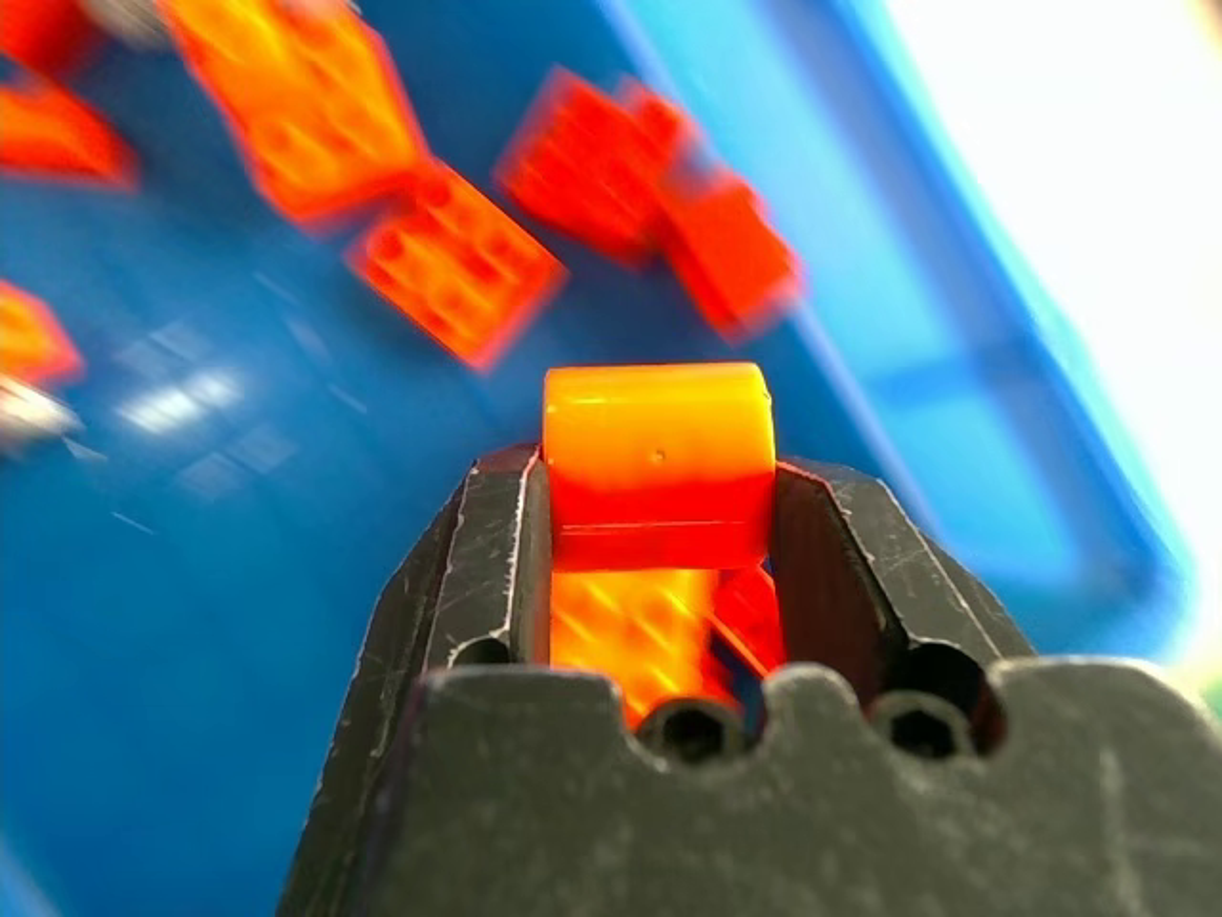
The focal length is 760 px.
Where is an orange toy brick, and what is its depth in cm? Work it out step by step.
Position in the image: (659, 453)
Opposite edges: (548, 466), (774, 466)
Apparent size = 774 - 548 = 226 px
True size: about 3.0 cm
Distance from the camera = focal length * true size / apparent size = 760 * 3.0 / 226 = 10.1 cm
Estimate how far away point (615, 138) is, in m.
0.156
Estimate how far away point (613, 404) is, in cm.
10.2
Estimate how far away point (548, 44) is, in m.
0.166
